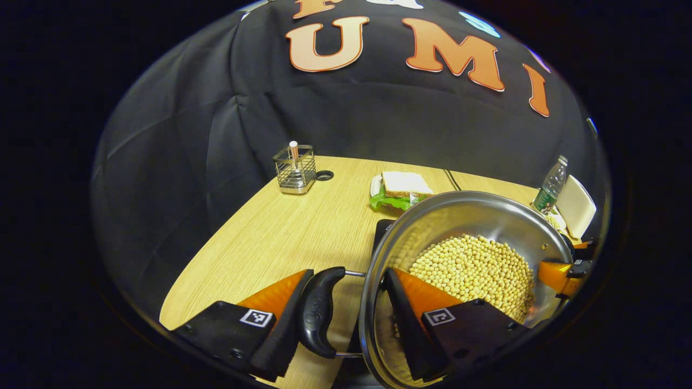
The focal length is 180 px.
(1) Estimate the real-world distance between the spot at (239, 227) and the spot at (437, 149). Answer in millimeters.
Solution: 606 mm or so.
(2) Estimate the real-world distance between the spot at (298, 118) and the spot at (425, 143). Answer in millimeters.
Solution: 451 mm or so.
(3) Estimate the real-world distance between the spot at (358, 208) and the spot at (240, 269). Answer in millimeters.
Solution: 265 mm or so.
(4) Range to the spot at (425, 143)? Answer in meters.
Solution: Around 0.493 m.
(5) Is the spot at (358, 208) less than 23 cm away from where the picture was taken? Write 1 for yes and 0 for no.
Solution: 0
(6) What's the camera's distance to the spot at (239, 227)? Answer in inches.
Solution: The depth is 12.4 in.
